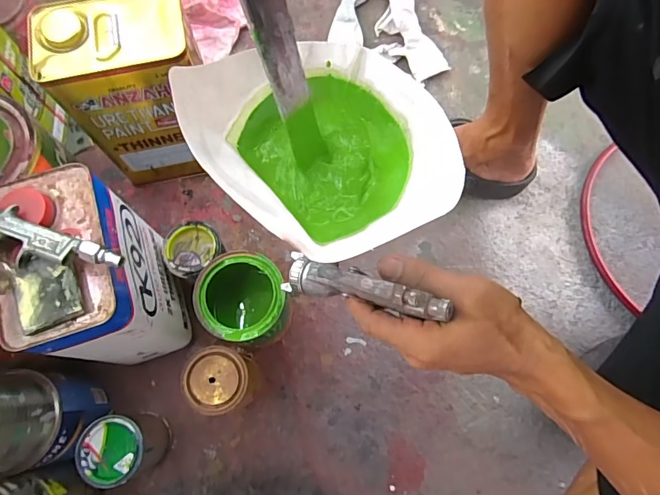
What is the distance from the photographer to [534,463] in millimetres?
579

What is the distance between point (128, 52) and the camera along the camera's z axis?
0.482 m

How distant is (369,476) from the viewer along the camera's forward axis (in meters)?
0.576

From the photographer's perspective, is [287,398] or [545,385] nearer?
[545,385]

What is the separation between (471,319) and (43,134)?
0.537 metres

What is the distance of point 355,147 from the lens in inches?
9.96

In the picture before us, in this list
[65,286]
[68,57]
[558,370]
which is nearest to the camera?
[558,370]

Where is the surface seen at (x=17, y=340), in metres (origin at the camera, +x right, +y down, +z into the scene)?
(-0.279, 0.083, 0.389)

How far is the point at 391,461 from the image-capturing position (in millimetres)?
581

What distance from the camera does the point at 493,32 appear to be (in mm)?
461

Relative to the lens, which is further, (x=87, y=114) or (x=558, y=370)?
(x=87, y=114)

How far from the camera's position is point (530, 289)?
25.64 inches

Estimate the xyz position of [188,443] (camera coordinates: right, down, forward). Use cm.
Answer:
(-19.1, 26.6, 58.9)

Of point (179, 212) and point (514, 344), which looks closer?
point (514, 344)

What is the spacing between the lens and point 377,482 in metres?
0.573

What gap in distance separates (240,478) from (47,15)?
0.606m

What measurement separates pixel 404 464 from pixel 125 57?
1.950 ft

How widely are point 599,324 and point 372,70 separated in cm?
57.4

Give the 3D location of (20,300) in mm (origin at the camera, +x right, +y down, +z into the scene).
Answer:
(-277, 48, 391)

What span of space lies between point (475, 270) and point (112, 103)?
529mm

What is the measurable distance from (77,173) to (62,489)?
35.8 cm

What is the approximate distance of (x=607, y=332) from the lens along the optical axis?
63.1 cm

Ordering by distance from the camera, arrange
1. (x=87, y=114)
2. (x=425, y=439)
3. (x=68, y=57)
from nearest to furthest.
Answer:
1. (x=68, y=57)
2. (x=87, y=114)
3. (x=425, y=439)
